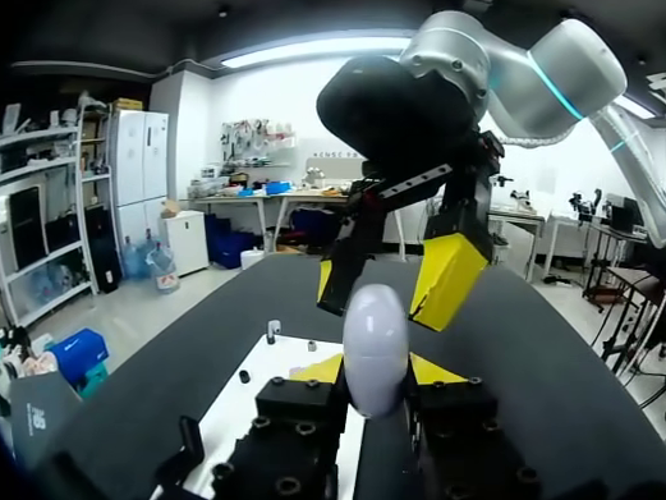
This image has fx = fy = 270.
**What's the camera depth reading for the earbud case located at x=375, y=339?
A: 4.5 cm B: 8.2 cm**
B

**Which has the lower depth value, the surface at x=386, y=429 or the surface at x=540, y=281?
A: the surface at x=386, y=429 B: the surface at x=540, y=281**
A

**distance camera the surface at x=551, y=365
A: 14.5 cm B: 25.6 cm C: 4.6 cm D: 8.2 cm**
B

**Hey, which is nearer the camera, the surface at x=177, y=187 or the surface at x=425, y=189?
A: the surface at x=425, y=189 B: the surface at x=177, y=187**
A

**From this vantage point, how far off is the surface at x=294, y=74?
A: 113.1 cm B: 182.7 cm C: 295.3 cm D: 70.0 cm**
C

